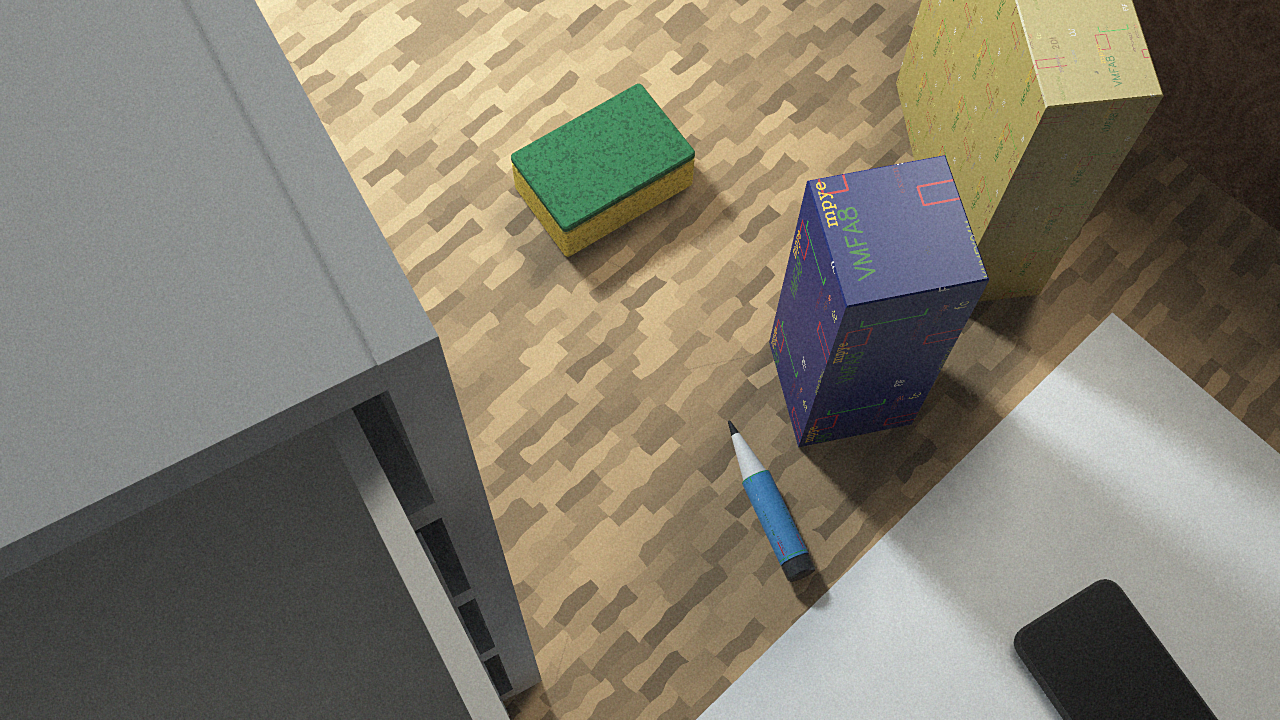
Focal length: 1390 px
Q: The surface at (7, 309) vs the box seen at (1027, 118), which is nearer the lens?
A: the surface at (7, 309)
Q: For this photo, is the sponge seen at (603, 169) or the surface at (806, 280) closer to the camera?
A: the surface at (806, 280)
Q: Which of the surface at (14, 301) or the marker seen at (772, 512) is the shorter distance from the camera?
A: the surface at (14, 301)
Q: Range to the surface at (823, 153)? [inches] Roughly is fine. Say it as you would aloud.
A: thirty-six inches
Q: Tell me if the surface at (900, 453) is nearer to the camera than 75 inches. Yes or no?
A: yes
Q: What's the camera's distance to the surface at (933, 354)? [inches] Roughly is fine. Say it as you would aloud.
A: twenty-nine inches
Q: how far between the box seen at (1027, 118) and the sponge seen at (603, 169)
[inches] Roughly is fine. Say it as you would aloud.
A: eleven inches
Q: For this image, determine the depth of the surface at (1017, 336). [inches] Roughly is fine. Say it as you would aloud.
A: thirty-four inches
